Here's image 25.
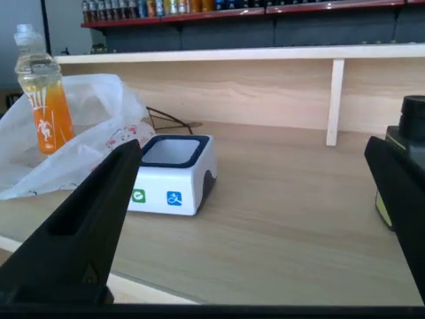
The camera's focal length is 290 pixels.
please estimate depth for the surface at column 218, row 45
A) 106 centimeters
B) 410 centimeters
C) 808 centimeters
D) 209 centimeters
D
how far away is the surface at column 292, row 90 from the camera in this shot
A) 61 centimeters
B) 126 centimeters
A
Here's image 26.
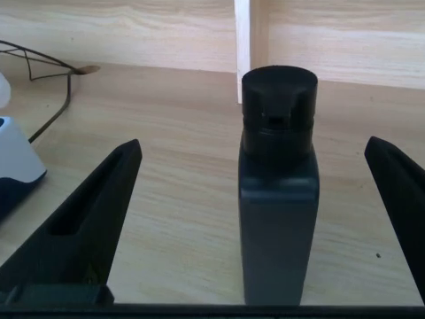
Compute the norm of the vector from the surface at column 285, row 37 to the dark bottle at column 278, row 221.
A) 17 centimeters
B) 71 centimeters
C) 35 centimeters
C
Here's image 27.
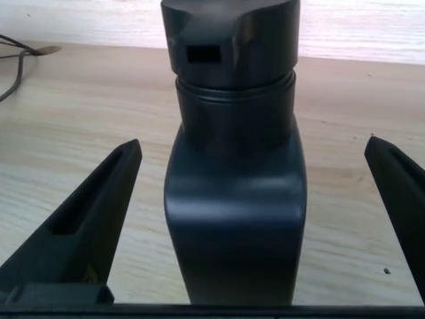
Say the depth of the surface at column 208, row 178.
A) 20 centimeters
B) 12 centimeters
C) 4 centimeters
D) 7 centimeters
D
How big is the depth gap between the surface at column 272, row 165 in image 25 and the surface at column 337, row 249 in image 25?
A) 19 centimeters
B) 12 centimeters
A
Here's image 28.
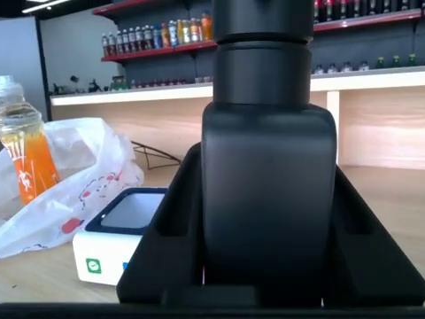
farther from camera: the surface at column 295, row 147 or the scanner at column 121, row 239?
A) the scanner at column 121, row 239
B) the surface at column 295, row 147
A
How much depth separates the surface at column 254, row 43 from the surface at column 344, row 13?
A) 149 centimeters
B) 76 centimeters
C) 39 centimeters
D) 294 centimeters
A
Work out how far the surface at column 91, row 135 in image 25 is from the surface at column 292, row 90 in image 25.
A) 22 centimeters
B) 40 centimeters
B
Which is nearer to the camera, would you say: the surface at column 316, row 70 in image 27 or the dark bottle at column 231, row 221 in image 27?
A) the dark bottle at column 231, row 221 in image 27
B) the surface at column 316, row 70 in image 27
A
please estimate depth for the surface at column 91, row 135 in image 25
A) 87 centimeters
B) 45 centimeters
B
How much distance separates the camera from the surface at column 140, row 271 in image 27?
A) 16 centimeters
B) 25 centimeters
A
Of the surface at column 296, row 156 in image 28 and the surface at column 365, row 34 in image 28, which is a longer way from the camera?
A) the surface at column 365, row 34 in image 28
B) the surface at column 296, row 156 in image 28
A
